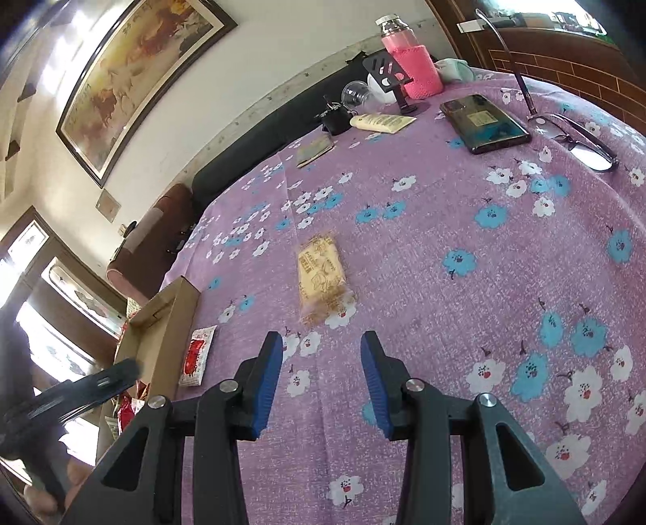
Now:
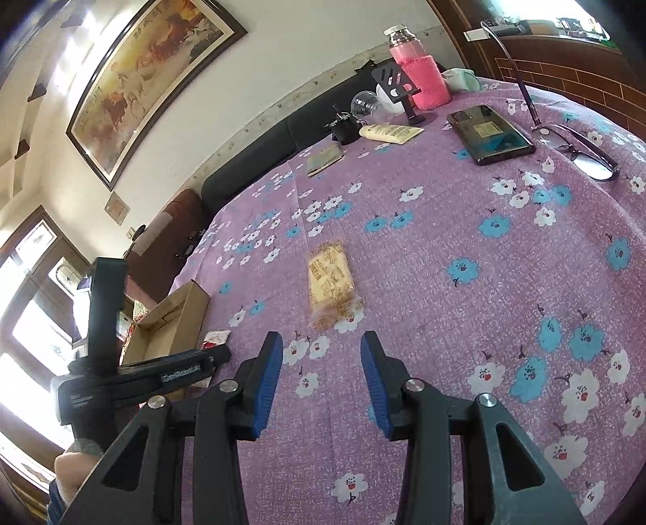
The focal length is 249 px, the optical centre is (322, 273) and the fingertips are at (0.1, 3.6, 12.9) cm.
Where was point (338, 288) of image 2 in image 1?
[328, 281]
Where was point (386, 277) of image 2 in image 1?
[379, 270]
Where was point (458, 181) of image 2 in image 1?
[452, 170]
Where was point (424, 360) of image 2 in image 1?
[420, 357]
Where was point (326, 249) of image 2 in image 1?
[316, 241]
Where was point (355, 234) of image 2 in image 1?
[346, 225]
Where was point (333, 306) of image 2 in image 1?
[323, 300]
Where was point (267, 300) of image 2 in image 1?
[257, 295]
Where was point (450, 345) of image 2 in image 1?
[447, 341]
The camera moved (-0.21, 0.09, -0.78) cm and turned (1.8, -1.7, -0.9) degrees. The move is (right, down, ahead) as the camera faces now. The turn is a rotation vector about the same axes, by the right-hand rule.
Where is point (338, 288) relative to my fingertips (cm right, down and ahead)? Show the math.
Same point in image 1: (328, 281)
Lens distortion: small
Corrected for the turn = (328, 281) rotated by (-1.8, 1.7, 0.9) degrees = (335, 289)
Parallax in x = 335 - 338 = -3 px, too small to triangulate
Depth by eye ≈ 19.3 cm
Right of the camera = (x - centre x) × depth / focal length = (338 - 322) × 19.3 / 249 = 1.2 cm
Down from the camera = (y - centre y) × depth / focal length = (288 - 273) × 19.3 / 249 = 1.2 cm
Offset = (right, down, depth) - fingertips = (1.2, 1.2, 19.3) - (0.1, 3.6, 12.9) = (1.1, -2.4, 6.4) cm
Between the fingers? no
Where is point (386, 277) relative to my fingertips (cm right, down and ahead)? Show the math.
Same point in image 1: (379, 270)
Lens distortion: small
Corrected for the turn = (379, 270) rotated by (-1.8, 1.7, 0.9) degrees = (387, 279)
Parallax in y = 279 - 277 = 2 px, too small to triangulate
Depth by eye ≈ 18.6 cm
Right of the camera = (x - centre x) × depth / focal length = (386 - 322) × 18.6 / 249 = 4.8 cm
Down from the camera = (y - centre y) × depth / focal length = (277 - 273) × 18.6 / 249 = 0.3 cm
Offset = (right, down, depth) - fingertips = (4.8, 0.3, 18.6) - (0.1, 3.6, 12.9) = (4.7, -3.3, 5.7) cm
Between the fingers? no
